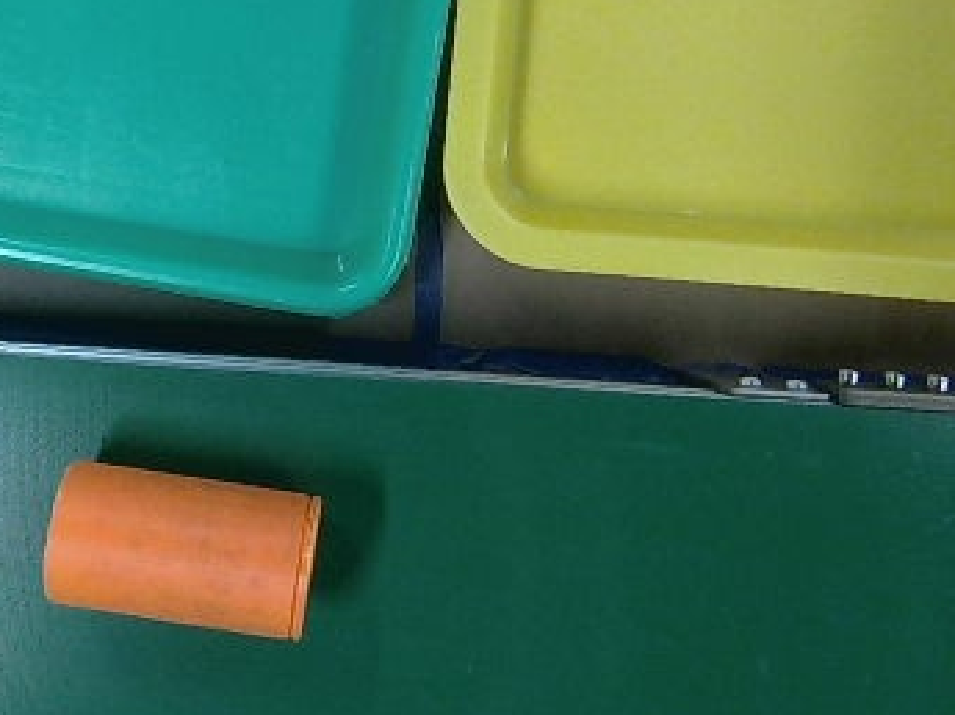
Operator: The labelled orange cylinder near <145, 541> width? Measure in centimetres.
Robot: about 4.6 centimetres
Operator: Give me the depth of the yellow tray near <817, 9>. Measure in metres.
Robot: about 0.460 metres
